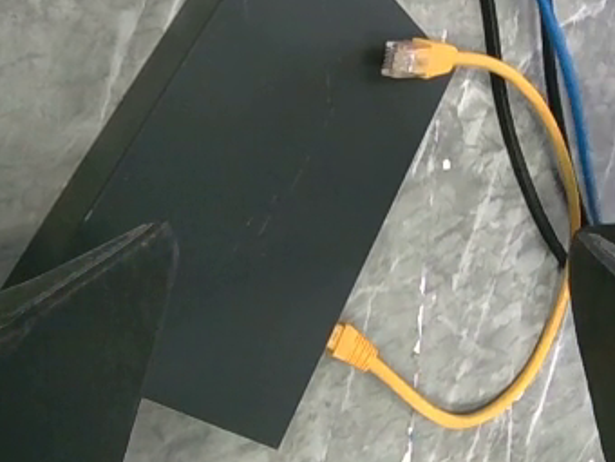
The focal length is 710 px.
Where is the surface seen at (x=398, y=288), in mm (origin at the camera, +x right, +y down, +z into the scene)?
(40, 25, 311)

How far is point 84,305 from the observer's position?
0.115 metres

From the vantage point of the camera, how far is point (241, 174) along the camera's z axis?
0.223 m

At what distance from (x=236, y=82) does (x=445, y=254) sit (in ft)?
0.496

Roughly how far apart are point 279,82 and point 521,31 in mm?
175

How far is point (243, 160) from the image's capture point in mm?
223

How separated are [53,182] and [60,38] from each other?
0.136ft

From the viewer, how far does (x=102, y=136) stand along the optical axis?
8.57 inches

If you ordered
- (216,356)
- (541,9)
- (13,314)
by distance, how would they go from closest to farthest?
(13,314) → (216,356) → (541,9)

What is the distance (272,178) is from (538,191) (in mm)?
194

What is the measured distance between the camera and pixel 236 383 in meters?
0.233

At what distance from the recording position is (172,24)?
0.226 meters

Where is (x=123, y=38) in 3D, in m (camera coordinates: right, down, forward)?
(-0.056, -0.059, 0.220)

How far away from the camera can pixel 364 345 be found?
280 millimetres

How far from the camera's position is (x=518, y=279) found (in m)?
0.368

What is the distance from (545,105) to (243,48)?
0.605 ft

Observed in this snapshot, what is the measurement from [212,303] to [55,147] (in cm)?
6.5

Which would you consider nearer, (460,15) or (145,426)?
(145,426)

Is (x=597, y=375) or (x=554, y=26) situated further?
(x=554, y=26)

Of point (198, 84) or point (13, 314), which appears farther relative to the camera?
point (198, 84)

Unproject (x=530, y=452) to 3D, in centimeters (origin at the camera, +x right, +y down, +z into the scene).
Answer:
(12.5, 12.3, 39.6)

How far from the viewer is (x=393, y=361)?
31.6 centimetres

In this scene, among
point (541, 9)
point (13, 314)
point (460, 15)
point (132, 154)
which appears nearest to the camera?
point (13, 314)
